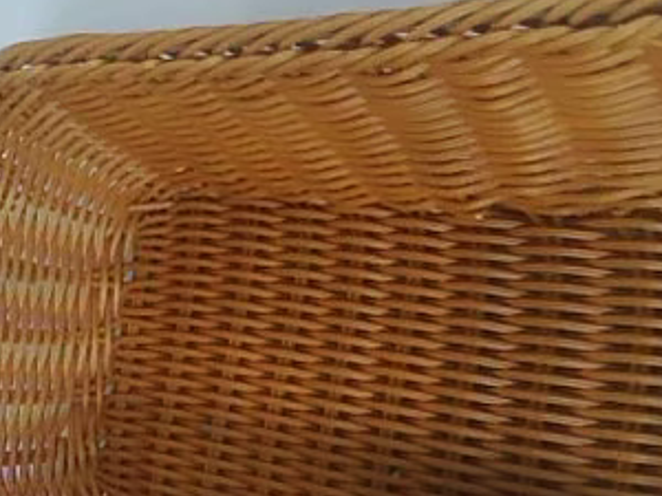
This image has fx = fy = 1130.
* **sensor-to-point at (263,307) distance:** 381 millimetres
* **camera-to-point at (199,417) distance:** 384 millimetres
* **the point at (122,223) depth estimate:** 414 millimetres
